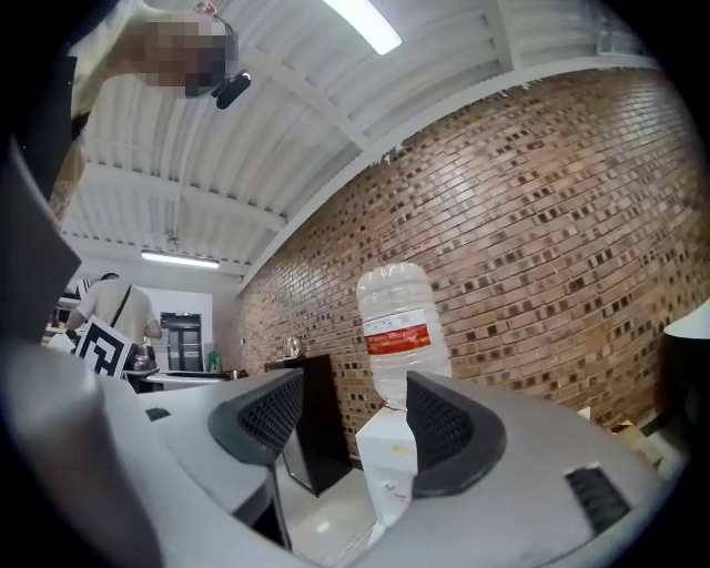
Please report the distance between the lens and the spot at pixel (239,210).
Approximately 1711 millimeters
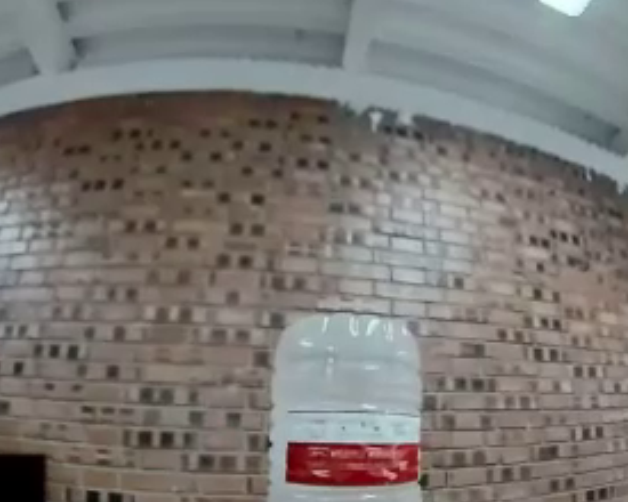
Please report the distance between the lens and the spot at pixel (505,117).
Approximately 1663 millimeters
